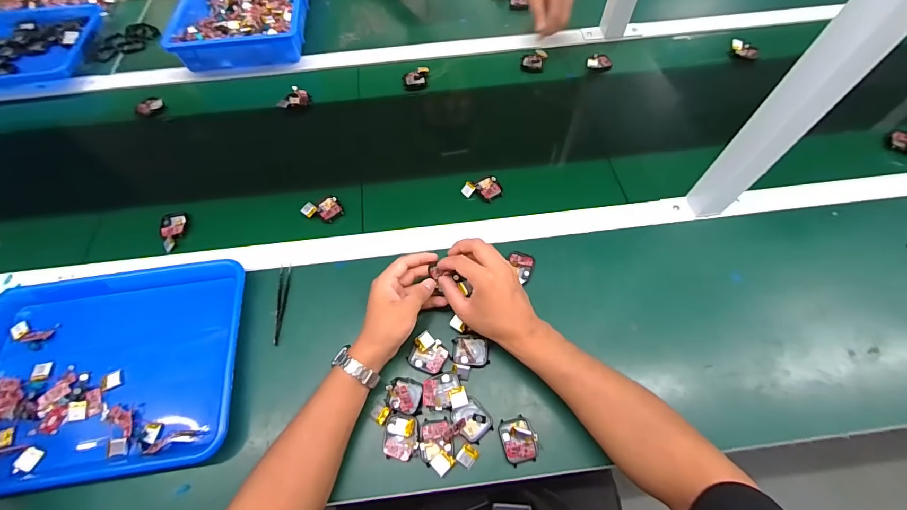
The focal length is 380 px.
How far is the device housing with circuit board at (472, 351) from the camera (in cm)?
48.3
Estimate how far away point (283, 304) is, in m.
0.526
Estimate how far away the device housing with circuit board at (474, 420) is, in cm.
45.2
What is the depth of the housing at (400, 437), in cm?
44.4
